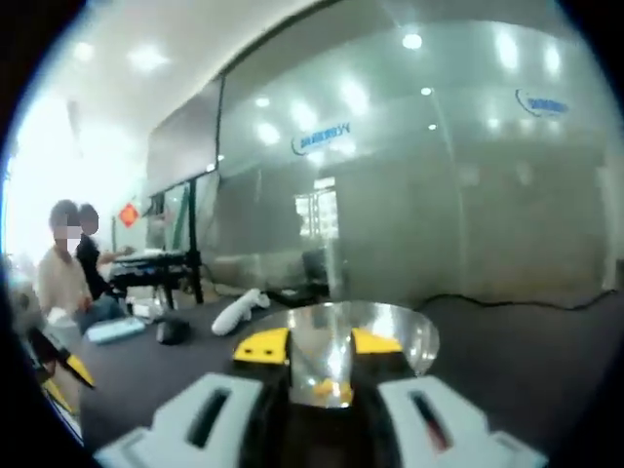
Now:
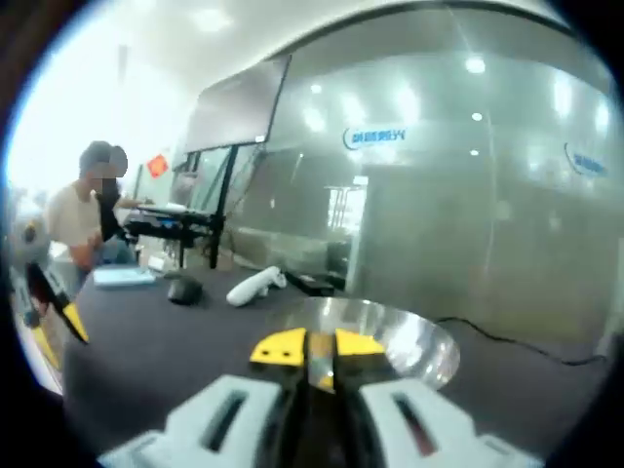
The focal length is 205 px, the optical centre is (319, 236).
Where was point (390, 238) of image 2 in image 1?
[362, 233]
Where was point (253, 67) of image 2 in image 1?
[194, 96]
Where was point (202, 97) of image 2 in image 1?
[152, 138]
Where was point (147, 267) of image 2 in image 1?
[135, 316]
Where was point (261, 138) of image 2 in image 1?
[212, 167]
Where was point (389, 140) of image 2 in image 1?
[336, 137]
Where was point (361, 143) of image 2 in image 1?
[309, 147]
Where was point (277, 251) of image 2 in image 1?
[258, 271]
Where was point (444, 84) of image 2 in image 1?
[383, 67]
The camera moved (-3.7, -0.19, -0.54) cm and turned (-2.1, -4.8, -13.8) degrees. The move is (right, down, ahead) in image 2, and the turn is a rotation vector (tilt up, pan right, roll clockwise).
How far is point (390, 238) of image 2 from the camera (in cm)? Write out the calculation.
Same point in image 1: (362, 233)
Lens distortion: small
Corrected for the turn = (362, 233) rotated by (2.1, 4.8, 13.8) degrees = (381, 238)
Shift in x = 381 − 390 = -9 px, too small to triangulate
Depth ≈ 60.7 cm
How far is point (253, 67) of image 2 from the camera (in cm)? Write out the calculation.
Same point in image 1: (194, 96)
Lens distortion: too large to triangulate
Depth ≈ 60.5 cm
